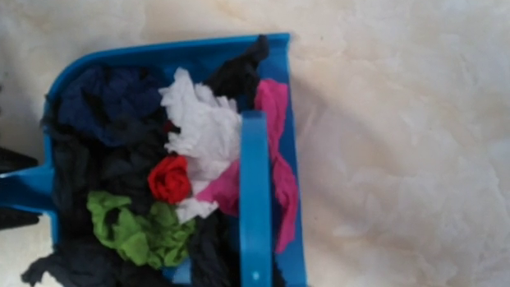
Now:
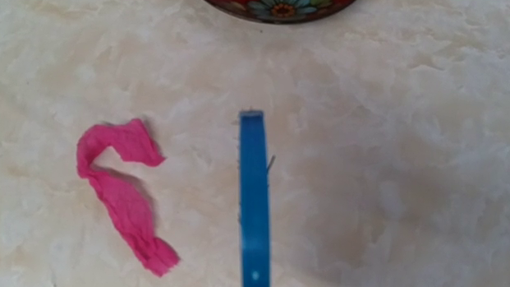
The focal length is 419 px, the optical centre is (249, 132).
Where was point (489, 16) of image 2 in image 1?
out of view
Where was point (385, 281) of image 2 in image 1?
out of view
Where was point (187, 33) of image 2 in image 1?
out of view
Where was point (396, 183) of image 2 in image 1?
out of view
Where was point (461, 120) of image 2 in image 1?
out of view
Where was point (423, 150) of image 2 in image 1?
out of view
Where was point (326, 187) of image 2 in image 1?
out of view
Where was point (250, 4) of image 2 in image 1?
out of view
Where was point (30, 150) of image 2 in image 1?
out of view
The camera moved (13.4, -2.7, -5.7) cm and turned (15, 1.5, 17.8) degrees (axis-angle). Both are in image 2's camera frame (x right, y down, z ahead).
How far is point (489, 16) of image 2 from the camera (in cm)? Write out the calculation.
In image 1: out of view, so can't triangulate
Depth by eye ≈ 31.1 cm
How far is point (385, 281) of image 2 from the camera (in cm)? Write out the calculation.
In image 1: out of view, so can't triangulate
Depth by eye ≈ 24.3 cm
